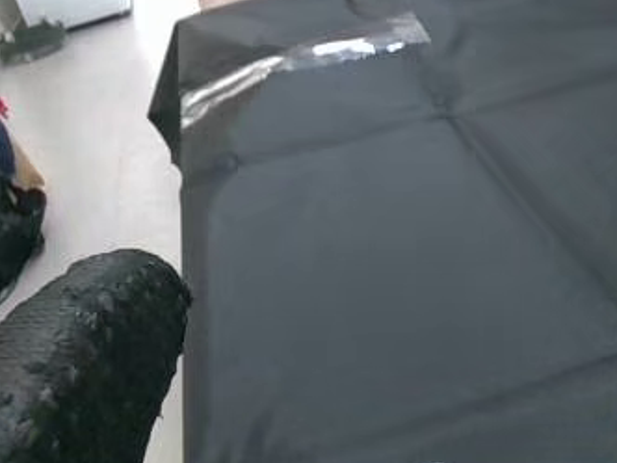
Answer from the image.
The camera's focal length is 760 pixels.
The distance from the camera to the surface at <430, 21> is 494 millimeters.
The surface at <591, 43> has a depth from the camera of 399 millimeters.
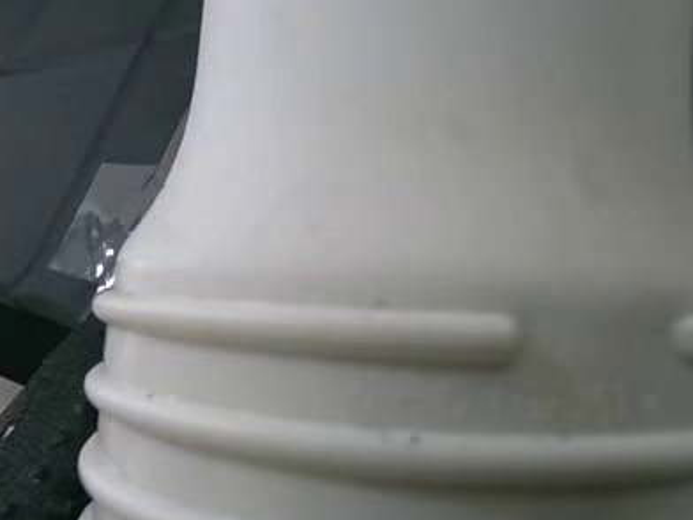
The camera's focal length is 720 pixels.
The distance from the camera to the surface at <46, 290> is 293 millimeters.
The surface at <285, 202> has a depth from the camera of 64 millimeters.
